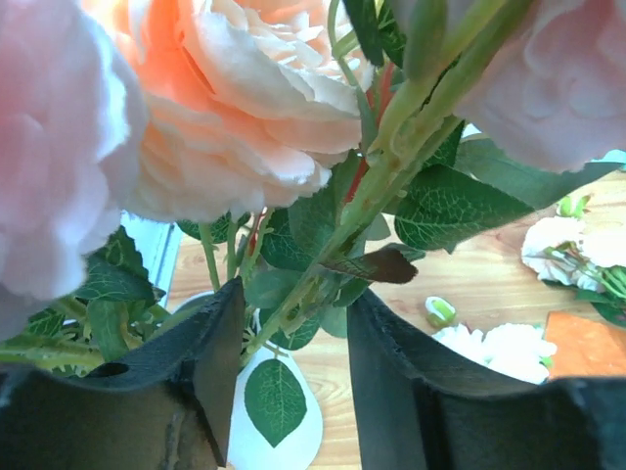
**Question:** Is the pink bloom at 11,112 inside 5.7 centimetres of the manipulator's finger tips?
**Answer:** No.

**Question:** What's the distance from my viewpoint to the vase at 302,446? Report lengths in centimetres.
**Answer:** 37.7 centimetres.

